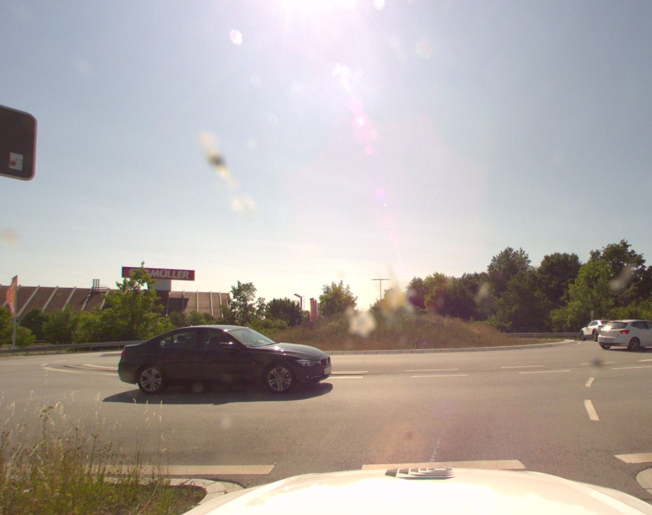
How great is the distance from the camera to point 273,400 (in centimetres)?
781

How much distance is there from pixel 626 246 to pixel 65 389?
68.9 m

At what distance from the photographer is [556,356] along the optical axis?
45.0 ft

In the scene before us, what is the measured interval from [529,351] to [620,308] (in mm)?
35294

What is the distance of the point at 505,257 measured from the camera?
69.2 m

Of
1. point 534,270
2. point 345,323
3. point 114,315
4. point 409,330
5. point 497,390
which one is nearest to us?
point 497,390

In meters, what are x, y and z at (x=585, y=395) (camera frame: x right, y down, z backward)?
(4.73, 2.45, -6.50)

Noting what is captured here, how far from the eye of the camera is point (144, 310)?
163 ft

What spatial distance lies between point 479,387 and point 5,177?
7678 mm

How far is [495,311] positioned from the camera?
2441 inches

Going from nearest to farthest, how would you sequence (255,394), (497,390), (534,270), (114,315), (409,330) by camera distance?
(497,390), (255,394), (409,330), (114,315), (534,270)

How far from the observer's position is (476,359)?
541 inches

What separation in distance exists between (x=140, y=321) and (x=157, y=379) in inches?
1754

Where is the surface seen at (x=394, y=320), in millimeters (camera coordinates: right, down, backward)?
(4853, 4321, -28279)

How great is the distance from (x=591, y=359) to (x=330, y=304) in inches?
2621

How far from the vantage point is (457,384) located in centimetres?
832

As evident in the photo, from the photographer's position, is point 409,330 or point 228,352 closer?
point 228,352

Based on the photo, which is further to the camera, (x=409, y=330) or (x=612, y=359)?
(x=409, y=330)

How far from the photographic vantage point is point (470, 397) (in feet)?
22.9

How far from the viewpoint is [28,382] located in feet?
42.7

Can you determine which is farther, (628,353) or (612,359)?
(628,353)

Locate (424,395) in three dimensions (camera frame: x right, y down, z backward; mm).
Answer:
(1863, 2580, -7371)

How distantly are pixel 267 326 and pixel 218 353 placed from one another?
57.3 m
